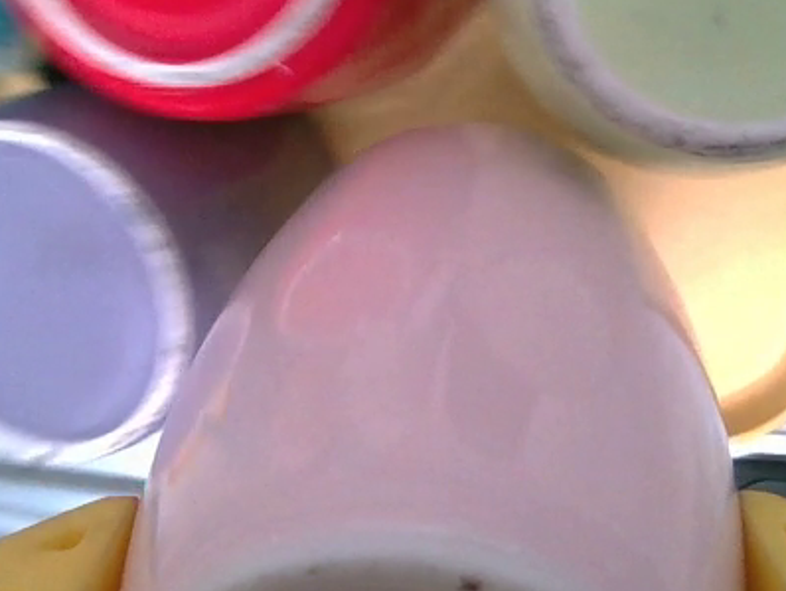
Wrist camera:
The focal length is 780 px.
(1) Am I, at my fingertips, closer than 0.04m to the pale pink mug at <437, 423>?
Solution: Yes
